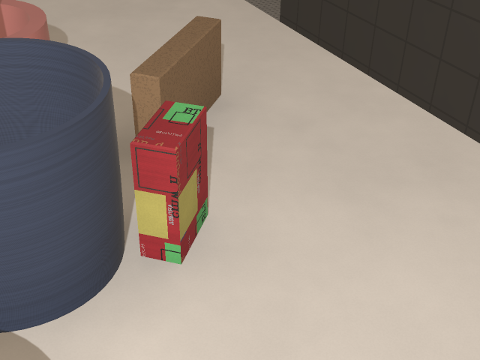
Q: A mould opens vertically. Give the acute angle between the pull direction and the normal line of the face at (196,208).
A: 90°
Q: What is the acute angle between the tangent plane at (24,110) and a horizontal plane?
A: 89°
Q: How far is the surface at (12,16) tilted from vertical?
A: 0°
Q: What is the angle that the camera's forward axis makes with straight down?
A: 55°
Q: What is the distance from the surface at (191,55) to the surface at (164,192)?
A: 12 cm
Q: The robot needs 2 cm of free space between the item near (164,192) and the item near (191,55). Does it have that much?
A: yes
